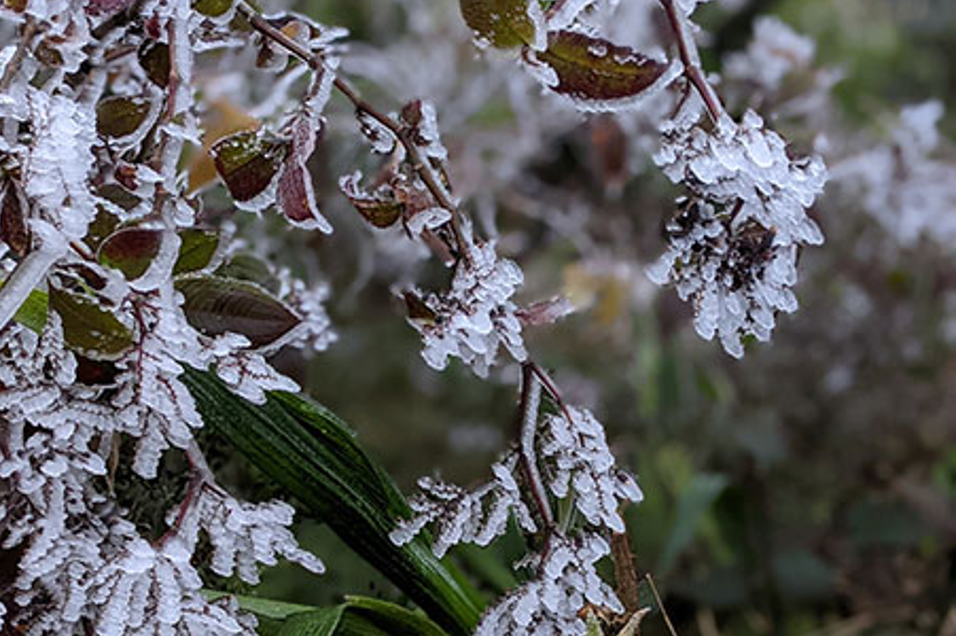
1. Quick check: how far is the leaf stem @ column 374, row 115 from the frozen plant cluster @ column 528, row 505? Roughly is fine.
Between the leaf stem @ column 374, row 115 and the frozen plant cluster @ column 528, row 505, the distance is 15 centimeters.
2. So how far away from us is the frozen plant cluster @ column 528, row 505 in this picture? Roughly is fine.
In camera coordinates, the frozen plant cluster @ column 528, row 505 has a depth of 73 centimeters.
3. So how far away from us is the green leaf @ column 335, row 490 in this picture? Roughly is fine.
The camera is separated from the green leaf @ column 335, row 490 by 76 centimeters.
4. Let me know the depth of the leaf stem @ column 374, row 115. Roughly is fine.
The camera is separated from the leaf stem @ column 374, row 115 by 70 centimeters.
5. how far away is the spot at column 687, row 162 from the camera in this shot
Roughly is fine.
From where the picture was taken, the spot at column 687, row 162 is about 68 centimeters away.
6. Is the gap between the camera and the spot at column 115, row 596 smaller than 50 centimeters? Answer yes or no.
No.
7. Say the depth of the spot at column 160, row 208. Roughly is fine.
The camera is separated from the spot at column 160, row 208 by 66 centimeters.
